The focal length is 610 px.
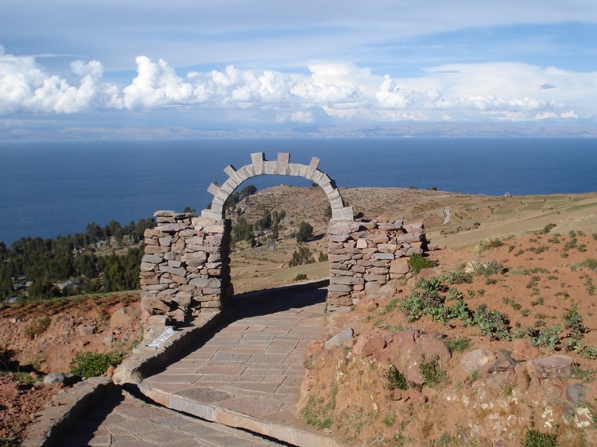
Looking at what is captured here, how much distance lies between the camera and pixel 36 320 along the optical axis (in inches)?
591

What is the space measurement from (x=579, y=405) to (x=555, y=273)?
4475 mm

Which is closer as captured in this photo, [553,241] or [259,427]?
[259,427]

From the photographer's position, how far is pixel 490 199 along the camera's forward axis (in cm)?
4813

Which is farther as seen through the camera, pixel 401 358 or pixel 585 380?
pixel 401 358

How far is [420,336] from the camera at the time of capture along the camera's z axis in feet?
28.2

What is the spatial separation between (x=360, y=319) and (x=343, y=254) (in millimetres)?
2434

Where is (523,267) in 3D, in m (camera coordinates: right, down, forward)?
(4.32, 0.85, 11.56)

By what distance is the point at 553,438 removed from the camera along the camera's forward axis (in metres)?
6.64

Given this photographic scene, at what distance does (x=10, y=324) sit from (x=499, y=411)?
12.6m

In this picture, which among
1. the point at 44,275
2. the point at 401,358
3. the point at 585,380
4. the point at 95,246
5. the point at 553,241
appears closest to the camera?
the point at 585,380

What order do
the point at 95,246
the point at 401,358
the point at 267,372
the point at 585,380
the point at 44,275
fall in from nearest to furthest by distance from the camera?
1. the point at 585,380
2. the point at 401,358
3. the point at 267,372
4. the point at 44,275
5. the point at 95,246

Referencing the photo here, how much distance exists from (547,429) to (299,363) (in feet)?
17.1

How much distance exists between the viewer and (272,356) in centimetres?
1156

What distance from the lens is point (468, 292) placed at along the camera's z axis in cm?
1037

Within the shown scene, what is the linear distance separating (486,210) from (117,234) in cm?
3447

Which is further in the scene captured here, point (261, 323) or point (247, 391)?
point (261, 323)

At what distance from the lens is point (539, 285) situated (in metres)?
10.3

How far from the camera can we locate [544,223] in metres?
22.7

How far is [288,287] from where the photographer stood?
58.5 ft

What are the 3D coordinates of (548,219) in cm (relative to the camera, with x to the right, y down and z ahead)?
(1012, -16, 2433)

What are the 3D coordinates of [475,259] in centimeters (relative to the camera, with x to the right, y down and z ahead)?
(364, 74, 1240)

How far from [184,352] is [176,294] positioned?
2.49 metres
